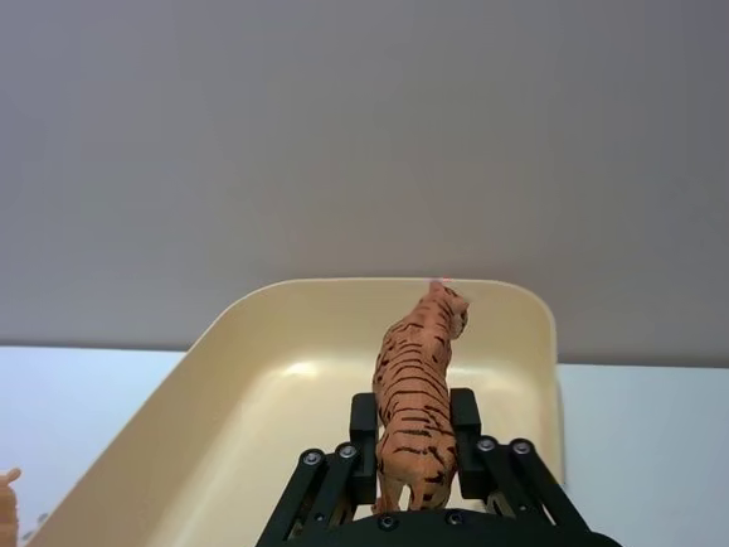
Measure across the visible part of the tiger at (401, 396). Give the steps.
Actual size ≈ 2.4 cm
Edges: (375, 395), (448, 400)
Apparent size = √((448 - 375)² + (400 - 395)²) = 73 px
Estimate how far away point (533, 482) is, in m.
0.138
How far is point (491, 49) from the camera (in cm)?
26.9
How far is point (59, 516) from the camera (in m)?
0.256
